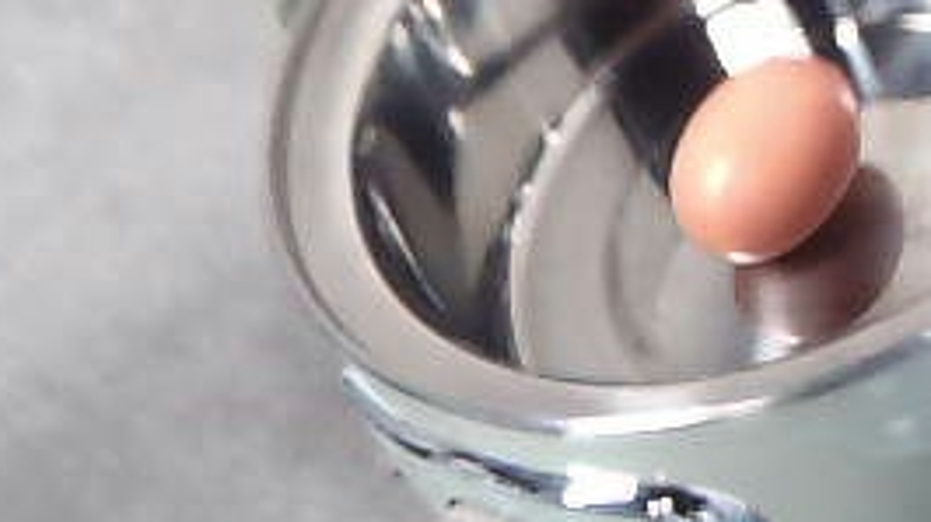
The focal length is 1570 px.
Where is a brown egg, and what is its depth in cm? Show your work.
Pixel: (771, 141)
Opposite edges: (690, 235), (846, 79)
Size in pixels = √((846 − 690)² + (235 − 79)²) = 221 px
Actual size ≈ 5.5 cm
Depth = focal length × actual size / size in pixels = 1570 × 5.5 / 221 = 39.1 cm
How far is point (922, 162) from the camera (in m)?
0.439
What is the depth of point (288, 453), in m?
0.517
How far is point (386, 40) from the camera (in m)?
0.411
